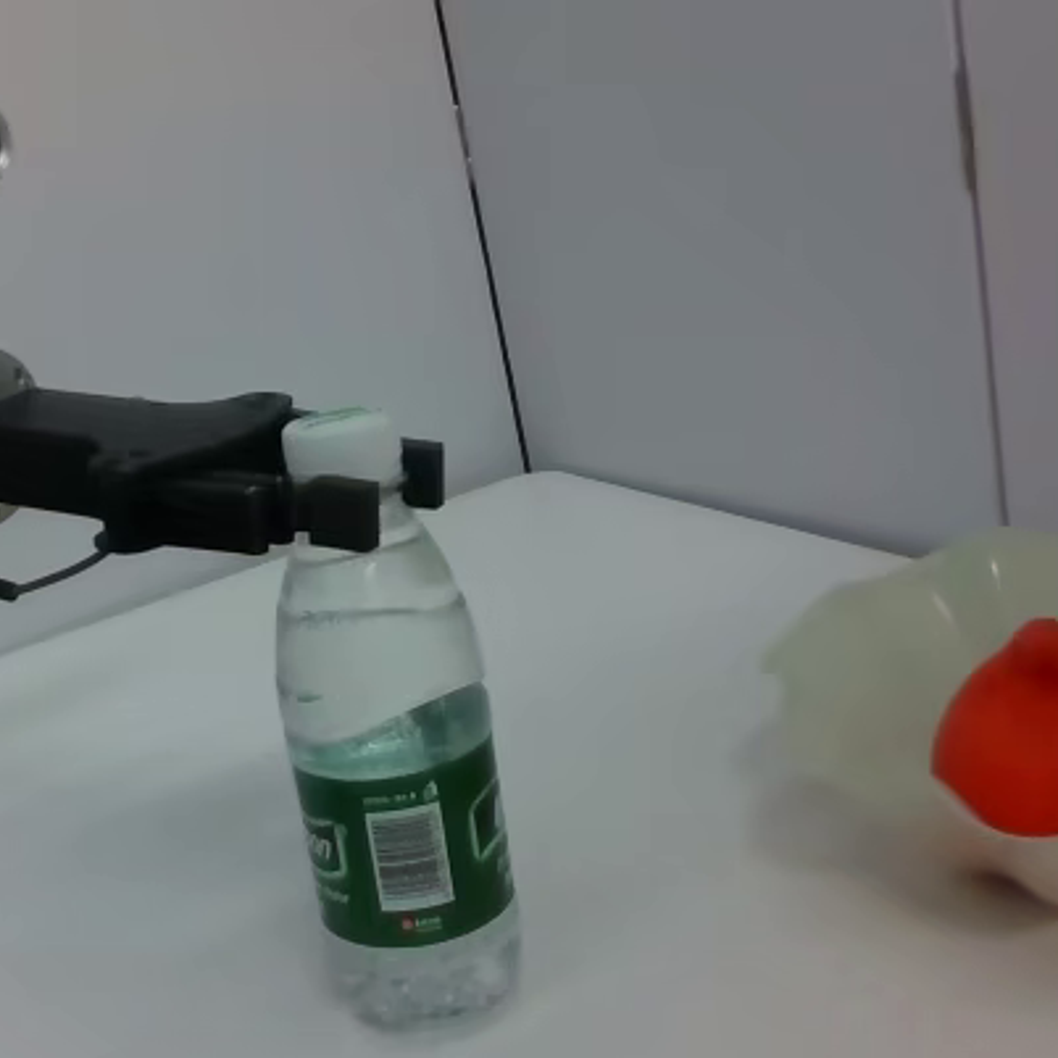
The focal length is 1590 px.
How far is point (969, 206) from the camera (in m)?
0.66
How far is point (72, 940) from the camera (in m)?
0.59
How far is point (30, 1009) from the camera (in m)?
0.56
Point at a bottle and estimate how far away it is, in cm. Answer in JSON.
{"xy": [377, 651], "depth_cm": 43.7}
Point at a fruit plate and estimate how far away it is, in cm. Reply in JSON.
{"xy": [872, 664], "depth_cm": 56.1}
